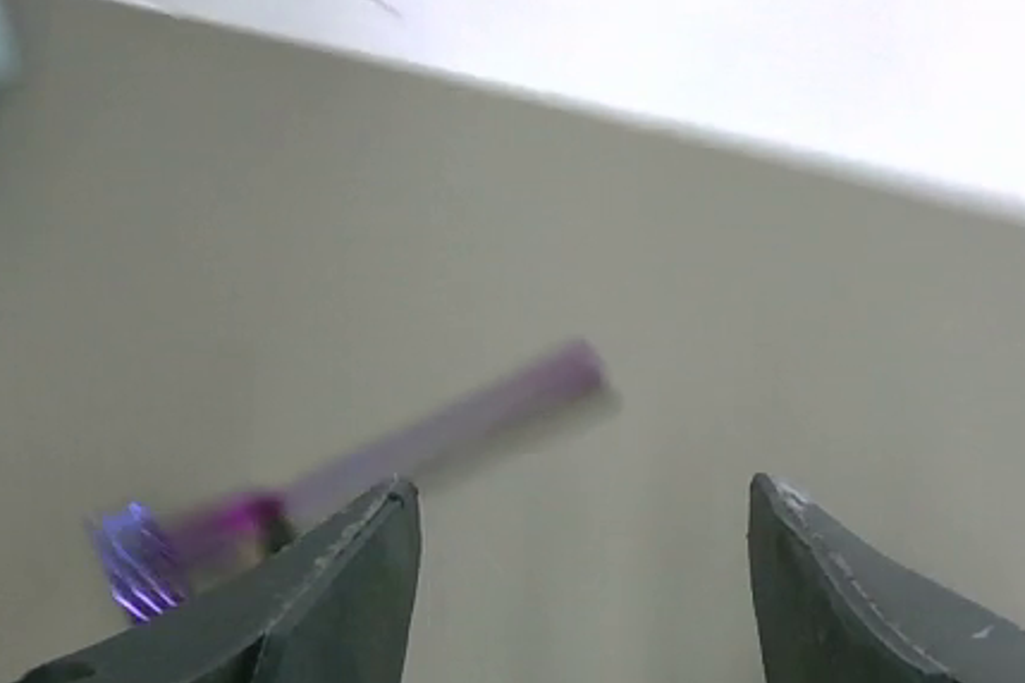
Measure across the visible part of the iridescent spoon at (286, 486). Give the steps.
Real size ≈ 21.9 cm
Edge pixels: (108, 576), (576, 342)
Size in the image = √((576 - 108)² + (576 - 342)²) = 523 px
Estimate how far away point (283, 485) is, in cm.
38.1
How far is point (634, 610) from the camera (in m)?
0.394
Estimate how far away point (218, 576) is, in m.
0.358
